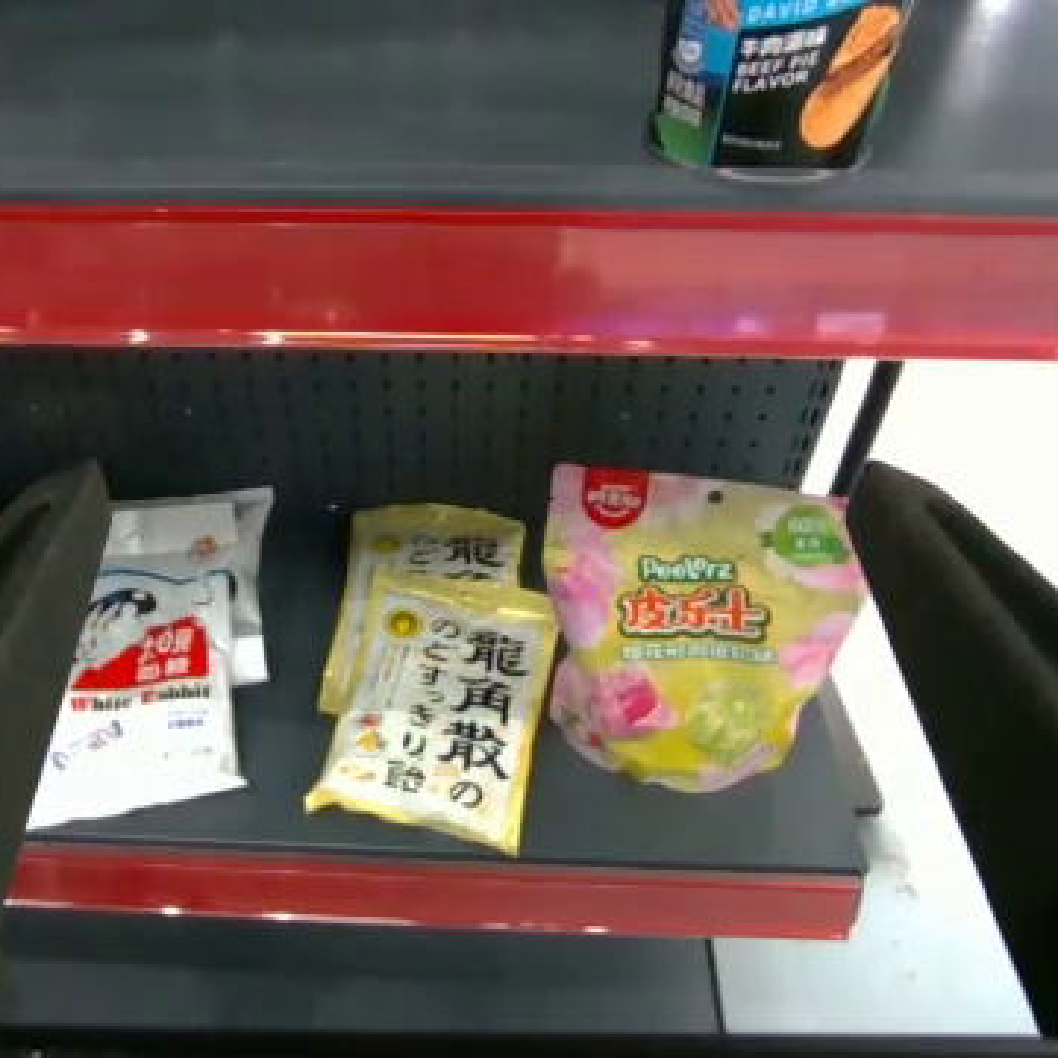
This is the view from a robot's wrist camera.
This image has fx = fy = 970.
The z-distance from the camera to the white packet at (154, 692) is 0.623 m.
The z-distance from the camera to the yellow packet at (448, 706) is 0.624 m.
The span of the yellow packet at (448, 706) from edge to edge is 0.122 m.
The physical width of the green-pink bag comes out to 0.153 m.
